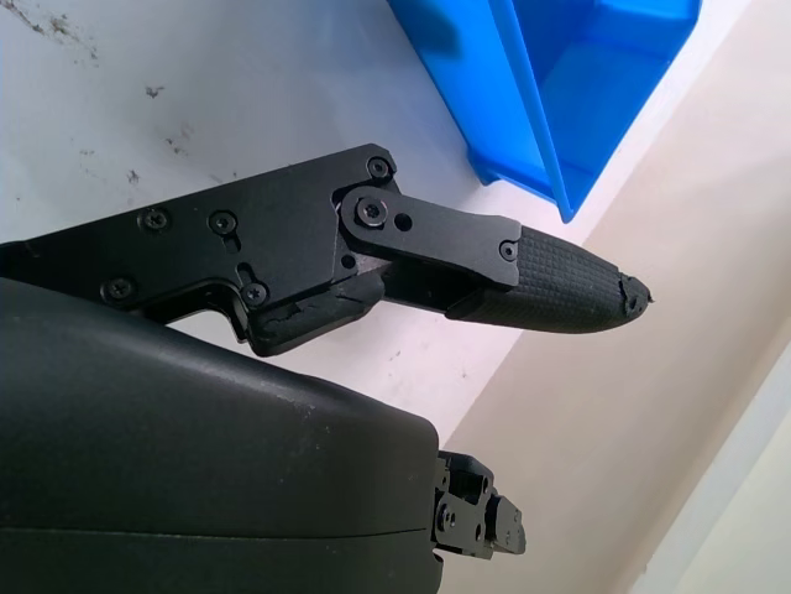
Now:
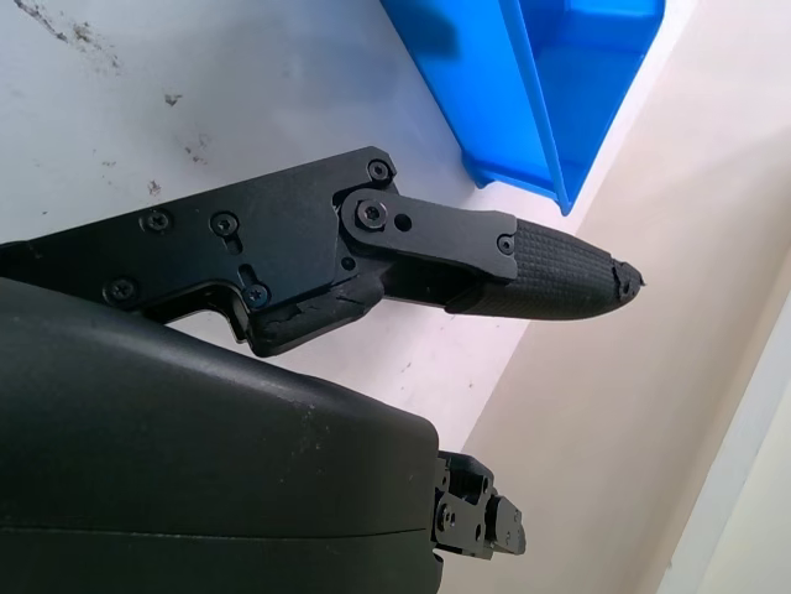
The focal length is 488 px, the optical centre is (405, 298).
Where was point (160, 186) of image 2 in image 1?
[139, 175]
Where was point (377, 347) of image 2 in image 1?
[365, 335]
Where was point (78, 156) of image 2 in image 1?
[54, 145]
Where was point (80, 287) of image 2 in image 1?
on the gripper
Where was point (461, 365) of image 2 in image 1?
[455, 356]
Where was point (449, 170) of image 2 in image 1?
[452, 165]
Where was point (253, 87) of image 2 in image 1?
[241, 80]
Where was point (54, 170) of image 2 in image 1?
[30, 158]
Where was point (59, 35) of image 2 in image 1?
[35, 27]
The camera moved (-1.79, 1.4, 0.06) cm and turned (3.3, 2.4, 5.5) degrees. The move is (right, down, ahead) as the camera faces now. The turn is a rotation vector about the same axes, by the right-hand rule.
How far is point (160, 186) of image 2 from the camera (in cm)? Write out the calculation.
In image 1: (139, 175)
Lens distortion: small
Corrected for the turn = (139, 175) rotated by (-3.3, -2.4, -5.5) degrees = (106, 229)
Parallax in x = 106 - 160 = -54 px
Pixels from centre = 106 - 405 = -299 px
Depth = (focal length * move right - pixels from centre * move ahead) / parallax = (488 * (-1.79) - (-299) * 0.06) / (-54) = (-873.52 - (-17.94)) / (-54) = -855.58 / (-54) = 15.8 cm
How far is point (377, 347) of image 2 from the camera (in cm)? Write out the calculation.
In image 1: (365, 335)
Lens distortion: small
Corrected for the turn = (365, 335) rotated by (-3.3, -2.4, -5.5) degrees = (349, 368)
Parallax in x = 349 - 377 = -28 px
Pixels from centre = 349 - 405 = -56 px
Depth = (focal length * move right - pixels from centre * move ahead) / parallax = (488 * (-1.79) - (-56) * 0.06) / (-28) = (-873.52 - (-3.36)) / (-28) = -870.16 / (-28) = 31.1 cm
